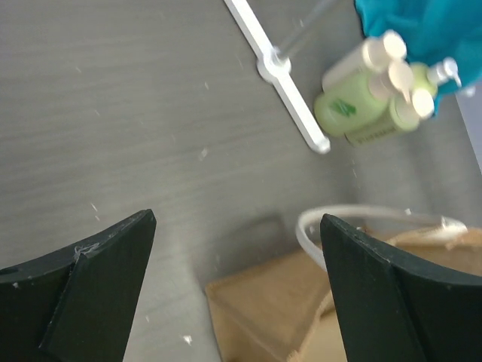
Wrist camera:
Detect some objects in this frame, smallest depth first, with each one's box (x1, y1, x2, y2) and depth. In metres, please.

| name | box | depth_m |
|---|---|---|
| green pump bottle | [314, 60, 413, 137] | 0.489 |
| green pump bottle | [410, 57, 462, 97] | 0.514 |
| white metal stand | [224, 0, 336, 154] | 0.527 |
| teal cloth | [355, 0, 482, 95] | 0.628 |

